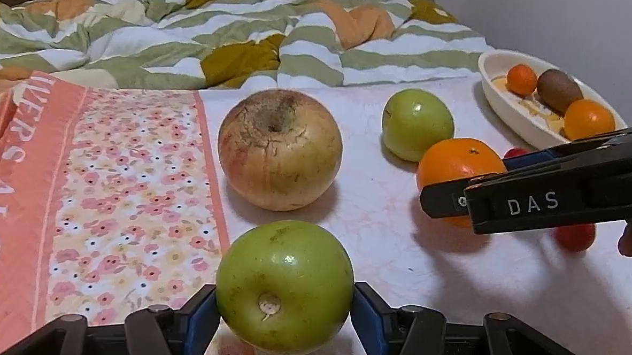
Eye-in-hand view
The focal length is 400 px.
If you're looking at the orange at column 454, row 159 in the image and want to look at the small red fruit at column 576, row 238 next, which way do you shift your gaze, left or right? Answer: right
Suppose the white bowl at column 528, row 117 and a cup placed at the exact middle of the image trade positions. Which way does the white bowl at column 528, row 117 travel, left or right? Answer: left
Swinging the camera left or right: which one points it more at the white bowl at column 528, row 117? Answer: right
